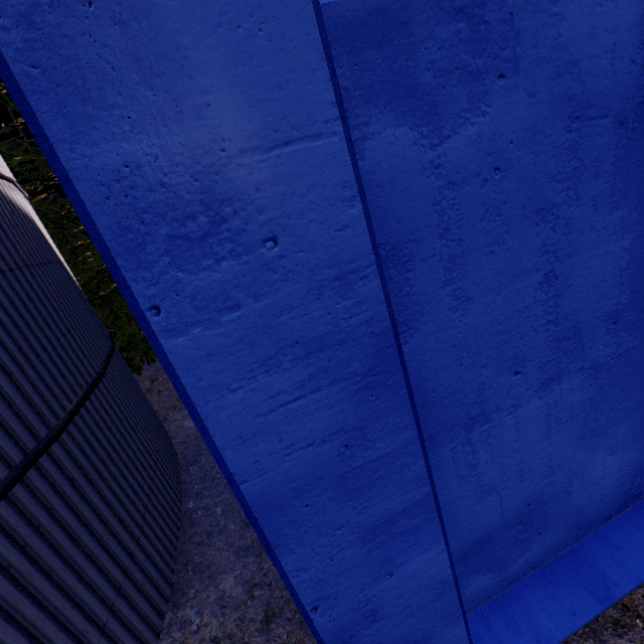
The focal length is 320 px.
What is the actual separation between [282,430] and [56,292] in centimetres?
509

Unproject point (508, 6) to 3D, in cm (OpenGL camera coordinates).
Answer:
(101, 170, -174)

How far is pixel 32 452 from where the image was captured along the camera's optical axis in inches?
125

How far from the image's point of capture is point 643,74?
2.12 m

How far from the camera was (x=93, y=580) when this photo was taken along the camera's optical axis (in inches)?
132

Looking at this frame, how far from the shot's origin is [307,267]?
1276 millimetres

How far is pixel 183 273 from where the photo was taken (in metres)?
1.15

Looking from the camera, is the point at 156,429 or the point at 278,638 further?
the point at 156,429

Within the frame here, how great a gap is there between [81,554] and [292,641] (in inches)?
95.7

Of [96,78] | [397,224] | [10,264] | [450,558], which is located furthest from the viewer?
[10,264]

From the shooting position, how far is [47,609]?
2.83 m

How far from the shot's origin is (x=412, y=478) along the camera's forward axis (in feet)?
5.82

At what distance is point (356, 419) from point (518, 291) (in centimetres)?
160

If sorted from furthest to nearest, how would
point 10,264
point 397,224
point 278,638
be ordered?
point 10,264
point 278,638
point 397,224

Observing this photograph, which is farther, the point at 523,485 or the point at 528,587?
the point at 528,587

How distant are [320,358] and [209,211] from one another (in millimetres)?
723

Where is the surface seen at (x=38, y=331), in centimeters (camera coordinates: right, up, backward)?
(-344, -12, -391)

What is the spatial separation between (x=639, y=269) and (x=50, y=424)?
581 cm

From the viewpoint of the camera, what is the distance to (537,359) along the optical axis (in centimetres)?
255

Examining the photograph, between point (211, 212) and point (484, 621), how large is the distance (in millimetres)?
4393

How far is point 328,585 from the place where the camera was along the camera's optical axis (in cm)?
180

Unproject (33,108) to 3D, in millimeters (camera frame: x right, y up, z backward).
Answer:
(-818, 607, -914)

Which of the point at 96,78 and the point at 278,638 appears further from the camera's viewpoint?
the point at 278,638
